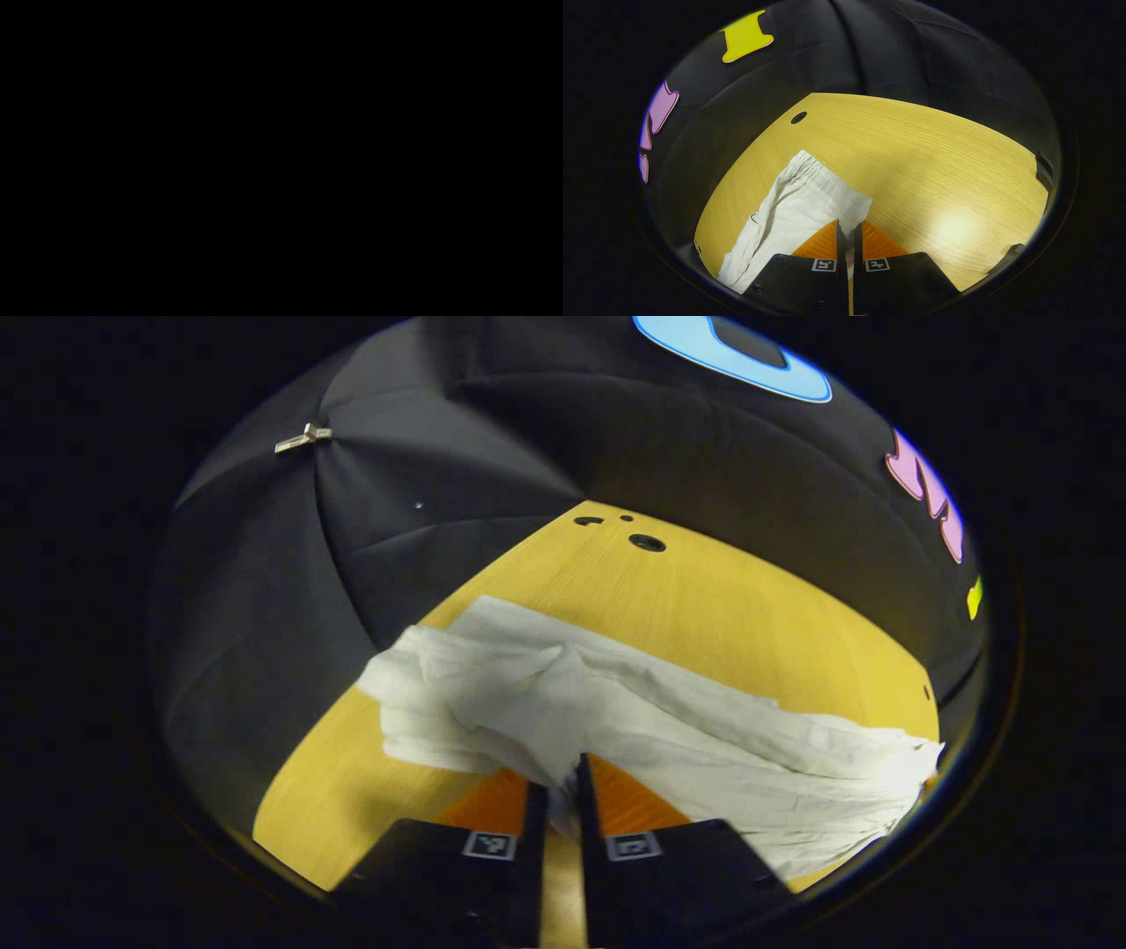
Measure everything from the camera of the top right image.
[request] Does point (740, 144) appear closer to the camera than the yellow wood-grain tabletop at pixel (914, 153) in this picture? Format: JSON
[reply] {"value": false}
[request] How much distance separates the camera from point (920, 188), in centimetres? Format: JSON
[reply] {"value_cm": 14.0}
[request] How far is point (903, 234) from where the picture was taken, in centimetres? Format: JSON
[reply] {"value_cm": 11.7}
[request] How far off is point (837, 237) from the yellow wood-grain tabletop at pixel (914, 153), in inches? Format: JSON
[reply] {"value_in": 5.8}
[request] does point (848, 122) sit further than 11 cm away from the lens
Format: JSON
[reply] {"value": true}
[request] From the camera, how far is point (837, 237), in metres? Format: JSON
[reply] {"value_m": 0.099}
